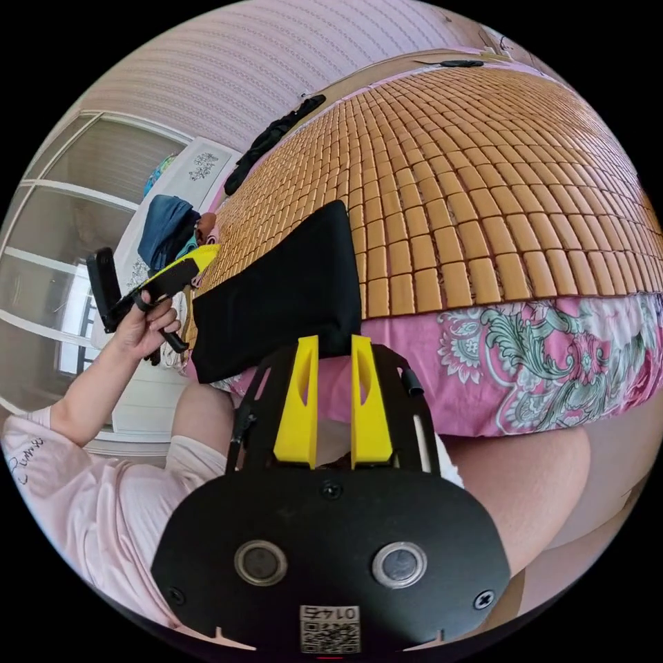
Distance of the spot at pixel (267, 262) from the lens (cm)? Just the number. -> 30.3
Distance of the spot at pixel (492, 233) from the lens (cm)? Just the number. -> 12.6
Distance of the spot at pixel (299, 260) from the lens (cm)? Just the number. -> 25.5
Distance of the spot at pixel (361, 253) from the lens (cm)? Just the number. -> 21.5
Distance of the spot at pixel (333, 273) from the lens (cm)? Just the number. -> 21.4
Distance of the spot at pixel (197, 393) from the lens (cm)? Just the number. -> 46.0
